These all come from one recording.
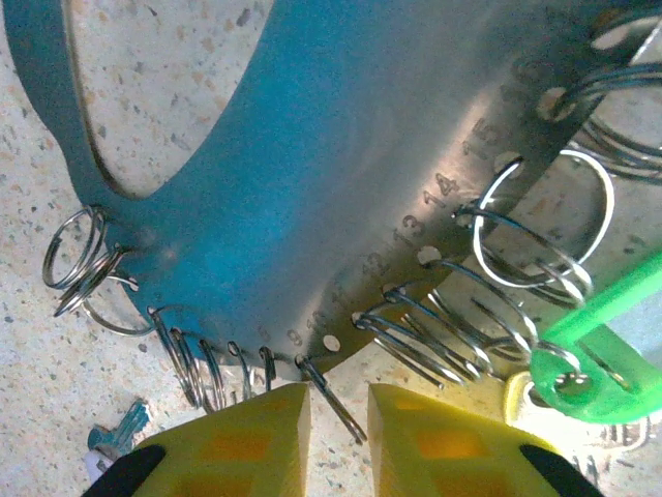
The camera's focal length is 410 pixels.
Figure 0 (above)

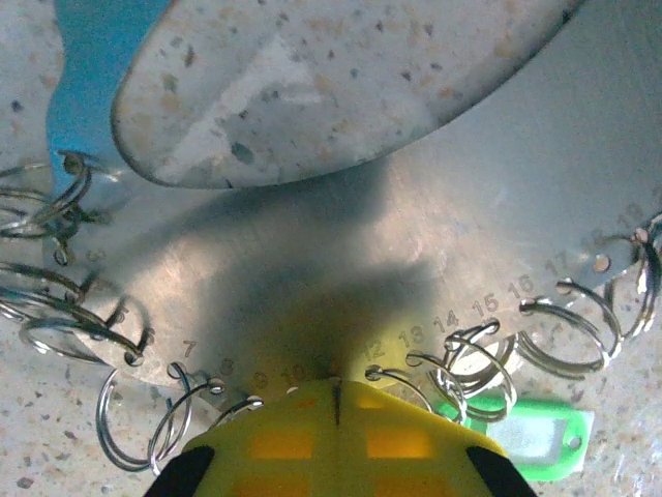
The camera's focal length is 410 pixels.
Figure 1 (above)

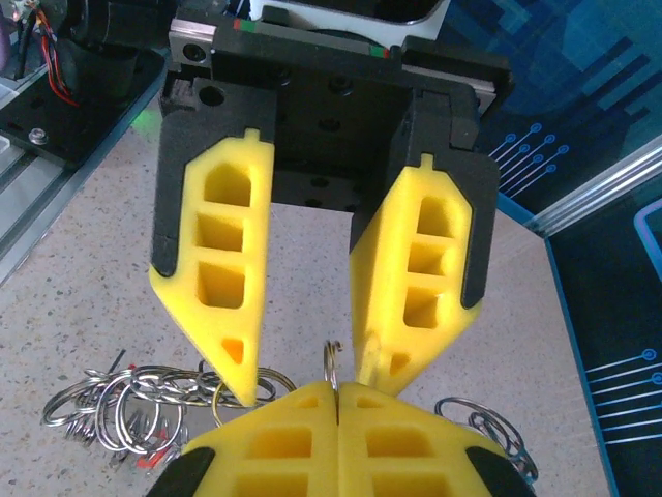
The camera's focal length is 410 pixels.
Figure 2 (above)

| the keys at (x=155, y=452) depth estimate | 27cm |
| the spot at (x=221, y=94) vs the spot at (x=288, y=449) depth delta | 3cm |
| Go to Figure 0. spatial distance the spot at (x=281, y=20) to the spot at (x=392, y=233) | 4cm |
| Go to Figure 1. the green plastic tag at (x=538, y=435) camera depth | 11cm |
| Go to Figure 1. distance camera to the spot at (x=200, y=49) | 8cm |
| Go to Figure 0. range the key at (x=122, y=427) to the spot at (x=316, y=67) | 14cm |
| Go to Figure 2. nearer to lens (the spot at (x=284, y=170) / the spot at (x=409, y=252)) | The spot at (x=409, y=252) |
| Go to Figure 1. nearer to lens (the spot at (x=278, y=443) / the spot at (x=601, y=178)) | The spot at (x=278, y=443) |
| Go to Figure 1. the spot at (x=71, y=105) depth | 8cm |
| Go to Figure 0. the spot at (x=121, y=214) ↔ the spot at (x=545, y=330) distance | 10cm |
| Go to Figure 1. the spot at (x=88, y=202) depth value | 9cm |
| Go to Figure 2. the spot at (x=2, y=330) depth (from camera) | 27cm |
